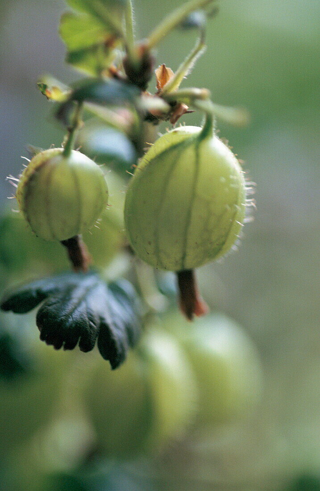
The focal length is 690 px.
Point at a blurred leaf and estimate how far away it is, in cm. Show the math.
Position in the image: (97, 96)
Opposite edges: (59, 106), (137, 87)
Size in pixels = sqrt((137 - 59)^2 + (106 - 87)^2) = 80 px
Real size ≈ 1.1 cm
Distance from the camera = focal length * real size / size in pixels = 690 * 1.1 / 80 = 9.5 cm
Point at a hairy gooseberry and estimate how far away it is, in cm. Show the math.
Position in the image: (185, 201)
Opposite edges: (166, 268), (206, 128)
Size in pixels = sqrt((206 - 166)^2 + (268 - 128)^2) = 146 px
Real size ≈ 2.1 cm
Distance from the camera = focal length * real size / size in pixels = 690 * 2.1 / 146 = 9.9 cm
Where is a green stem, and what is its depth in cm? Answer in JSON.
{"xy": [185, 67], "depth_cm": 9.8}
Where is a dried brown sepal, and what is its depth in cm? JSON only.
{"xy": [190, 295], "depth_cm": 10.9}
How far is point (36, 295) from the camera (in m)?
0.122
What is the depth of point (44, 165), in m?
0.096
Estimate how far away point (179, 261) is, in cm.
10.3
